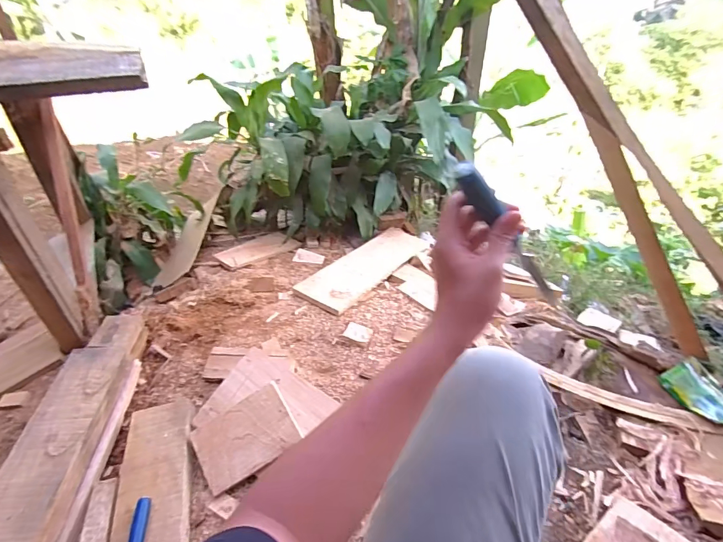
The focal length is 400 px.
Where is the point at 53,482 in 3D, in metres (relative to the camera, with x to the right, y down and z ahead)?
(-0.535, 0.368, 0.693)

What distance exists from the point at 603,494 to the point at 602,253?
181.5 cm

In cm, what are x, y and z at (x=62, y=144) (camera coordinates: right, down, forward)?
(-85.4, -36.1, 113.8)

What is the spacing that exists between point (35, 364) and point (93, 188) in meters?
0.598

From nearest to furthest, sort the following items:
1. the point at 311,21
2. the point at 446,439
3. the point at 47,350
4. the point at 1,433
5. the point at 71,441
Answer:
the point at 446,439, the point at 71,441, the point at 1,433, the point at 47,350, the point at 311,21

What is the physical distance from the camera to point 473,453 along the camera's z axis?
399 mm

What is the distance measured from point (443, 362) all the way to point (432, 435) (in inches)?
3.91

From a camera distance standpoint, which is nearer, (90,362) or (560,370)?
(90,362)

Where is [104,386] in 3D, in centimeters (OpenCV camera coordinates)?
(-54.9, 24.6, 85.1)

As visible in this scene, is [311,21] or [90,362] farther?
[311,21]

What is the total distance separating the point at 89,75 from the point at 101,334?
594mm

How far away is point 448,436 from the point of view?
0.409m

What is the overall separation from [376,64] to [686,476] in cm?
170.0

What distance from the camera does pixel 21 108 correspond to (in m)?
1.064

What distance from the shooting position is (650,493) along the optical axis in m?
0.817

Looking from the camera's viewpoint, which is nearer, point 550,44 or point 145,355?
point 550,44

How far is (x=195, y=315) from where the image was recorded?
1138 mm

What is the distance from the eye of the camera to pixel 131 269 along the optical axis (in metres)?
1.468

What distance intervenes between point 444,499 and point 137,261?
4.577 feet

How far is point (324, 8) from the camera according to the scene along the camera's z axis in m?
1.431

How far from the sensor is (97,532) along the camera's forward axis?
690 mm

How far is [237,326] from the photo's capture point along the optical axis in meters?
1.103

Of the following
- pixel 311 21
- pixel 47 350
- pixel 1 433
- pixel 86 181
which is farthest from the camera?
pixel 311 21
